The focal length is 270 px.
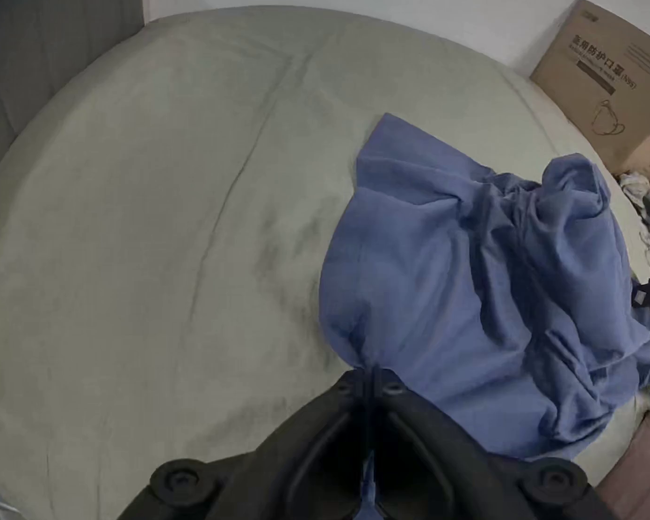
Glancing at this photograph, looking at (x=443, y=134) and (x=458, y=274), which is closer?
(x=458, y=274)

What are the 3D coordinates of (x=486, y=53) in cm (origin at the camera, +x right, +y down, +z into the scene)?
(57.5, -81.1, 68.3)

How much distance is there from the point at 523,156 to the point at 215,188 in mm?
411

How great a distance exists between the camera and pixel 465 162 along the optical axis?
0.255 meters

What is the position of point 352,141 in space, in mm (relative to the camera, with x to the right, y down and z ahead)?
(25, -119, 250)

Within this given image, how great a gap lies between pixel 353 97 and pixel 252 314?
0.286m

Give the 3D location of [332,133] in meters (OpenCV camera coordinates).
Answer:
(0.005, -0.129, 0.252)

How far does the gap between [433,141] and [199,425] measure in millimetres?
329

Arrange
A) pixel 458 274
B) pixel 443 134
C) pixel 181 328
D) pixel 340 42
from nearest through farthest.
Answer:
pixel 181 328, pixel 458 274, pixel 443 134, pixel 340 42

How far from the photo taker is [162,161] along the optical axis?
21.3 cm

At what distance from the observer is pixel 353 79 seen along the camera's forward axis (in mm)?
326

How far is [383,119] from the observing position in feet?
0.895

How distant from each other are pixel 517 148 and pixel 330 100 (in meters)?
0.292

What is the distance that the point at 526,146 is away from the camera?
330mm

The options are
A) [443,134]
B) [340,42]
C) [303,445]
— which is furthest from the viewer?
[340,42]

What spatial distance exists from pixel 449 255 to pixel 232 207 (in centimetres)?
17.3

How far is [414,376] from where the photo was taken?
14.9cm

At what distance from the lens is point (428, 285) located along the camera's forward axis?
17.7 centimetres

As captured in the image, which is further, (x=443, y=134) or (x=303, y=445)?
(x=443, y=134)

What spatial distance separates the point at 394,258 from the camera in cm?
18.3

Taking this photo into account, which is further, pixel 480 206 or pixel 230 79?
pixel 230 79

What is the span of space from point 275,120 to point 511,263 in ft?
0.888

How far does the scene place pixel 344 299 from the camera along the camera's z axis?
16.5 centimetres
